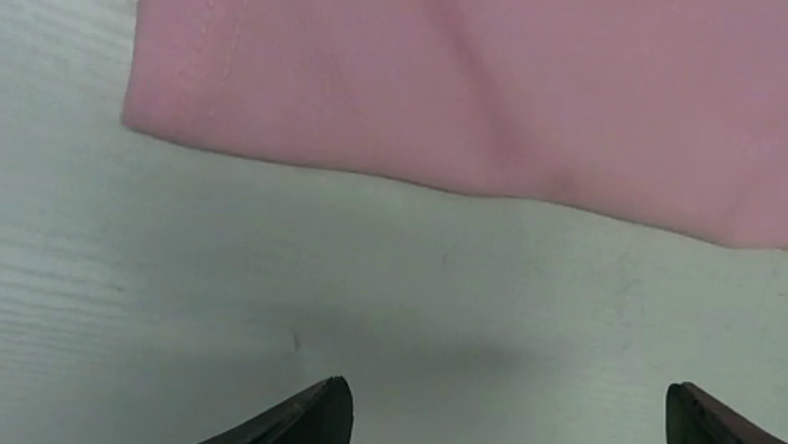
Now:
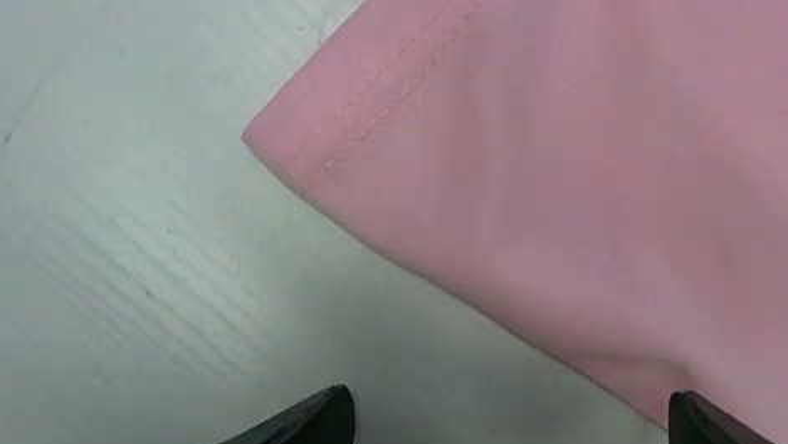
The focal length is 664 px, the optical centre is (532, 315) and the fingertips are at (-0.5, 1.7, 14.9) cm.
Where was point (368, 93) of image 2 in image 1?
[211, 31]
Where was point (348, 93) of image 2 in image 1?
[194, 39]
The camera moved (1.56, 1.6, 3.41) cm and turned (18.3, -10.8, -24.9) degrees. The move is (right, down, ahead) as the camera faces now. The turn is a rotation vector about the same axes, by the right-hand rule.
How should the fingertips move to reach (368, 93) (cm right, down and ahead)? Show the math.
Match in image 1: (211, 31)
Lens distortion: small
Without the rotation = (211, 31) rotated by (-18.3, 10.8, 24.9) degrees = (457, 195)
Disparity in y = 195 - 93 = 102 px
Pixels from centre = 195 - 315 = -120 px
Depth = (focal length * move down - pixels from centre * move ahead) / disparity = (664 * 1.6 - (-120) * 3.41) / 102 = (1062.4 - (-409.2)) / 102 = 1471.6 / 102 = 14.4 cm
Right of the camera = (x - centre x) * depth / focal length = (368 - 532) * 14.4 / 664 = -3.6 cm
Down from the camera = (y - centre y) * depth / focal length = (93 - 315) * 14.4 / 664 = -4.8 cm
Offset = (right, down, depth) - fingertips = (-3.6, -4.8, 14.4) - (-0.5, 1.7, 14.9) = (-3.1, -6.5, -0.5) cm
Between the fingers? no
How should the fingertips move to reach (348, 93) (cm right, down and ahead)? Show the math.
Match in image 1: (194, 39)
Lens distortion: small
Without the rotation = (194, 39) rotated by (-18.3, 10.8, 24.9) degrees = (441, 196)
Disparity in y = 196 - 93 = 103 px
Pixels from centre = 196 - 315 = -119 px
Depth = (focal length * move down - pixels from centre * move ahead) / disparity = (664 * 1.6 - (-119) * 3.41) / 103 = (1062.4 - (-405.79)) / 103 = 1468.19 / 103 = 14.3 cm
Right of the camera = (x - centre x) * depth / focal length = (348 - 532) * 14.3 / 664 = -4.0 cm
Down from the camera = (y - centre y) * depth / focal length = (93 - 315) * 14.3 / 664 = -4.8 cm
Offset = (right, down, depth) - fingertips = (-4.0, -4.8, 14.3) - (-0.5, 1.7, 14.9) = (-3.5, -6.5, -0.6) cm
Between the fingers? no
